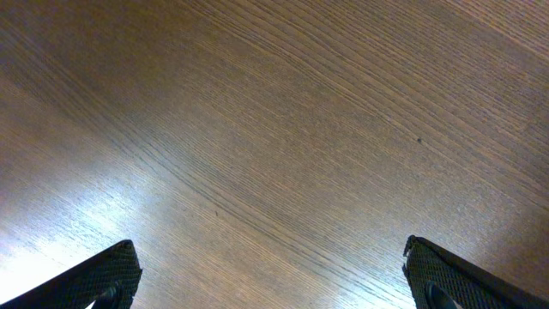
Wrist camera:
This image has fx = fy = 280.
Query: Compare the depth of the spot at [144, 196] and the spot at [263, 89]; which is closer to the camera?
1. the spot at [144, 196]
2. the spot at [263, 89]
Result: 2. the spot at [263, 89]
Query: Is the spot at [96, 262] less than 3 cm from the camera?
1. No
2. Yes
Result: 1. No
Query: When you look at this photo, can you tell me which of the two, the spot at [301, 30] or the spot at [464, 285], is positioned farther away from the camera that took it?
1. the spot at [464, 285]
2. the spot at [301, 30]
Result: 2. the spot at [301, 30]
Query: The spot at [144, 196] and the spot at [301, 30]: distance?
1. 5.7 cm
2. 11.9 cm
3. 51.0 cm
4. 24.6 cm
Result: 4. 24.6 cm
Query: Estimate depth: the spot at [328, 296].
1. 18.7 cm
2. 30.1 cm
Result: 2. 30.1 cm
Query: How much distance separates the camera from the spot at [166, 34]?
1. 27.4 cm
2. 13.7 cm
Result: 1. 27.4 cm
